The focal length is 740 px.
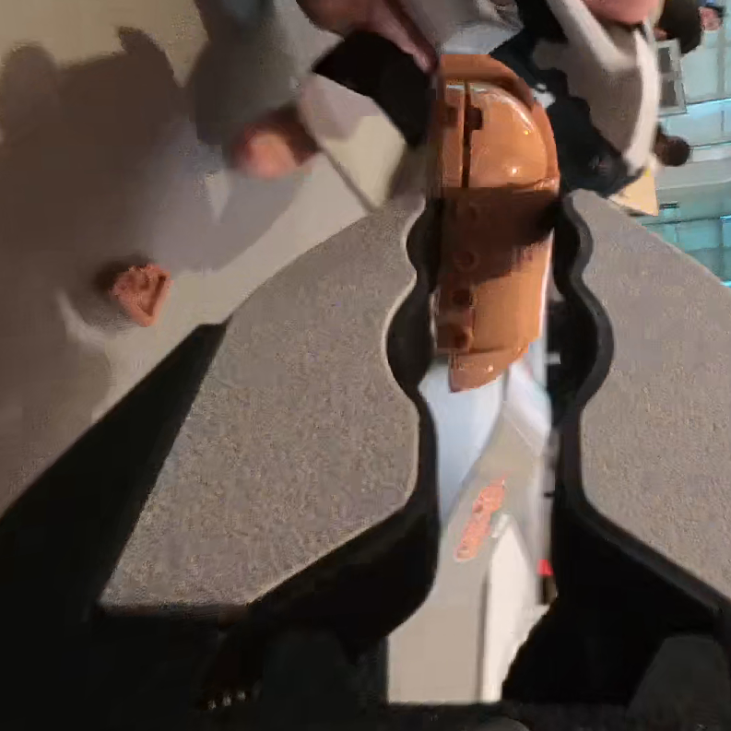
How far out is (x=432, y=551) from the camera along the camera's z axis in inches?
3.15

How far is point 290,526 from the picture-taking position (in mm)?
75

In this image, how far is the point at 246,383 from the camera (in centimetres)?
9.1

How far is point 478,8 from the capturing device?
0.228 metres

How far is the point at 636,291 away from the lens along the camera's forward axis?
97 mm

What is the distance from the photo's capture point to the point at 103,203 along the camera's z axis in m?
0.185

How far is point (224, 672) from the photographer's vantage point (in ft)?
0.225

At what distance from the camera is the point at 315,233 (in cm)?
29.0
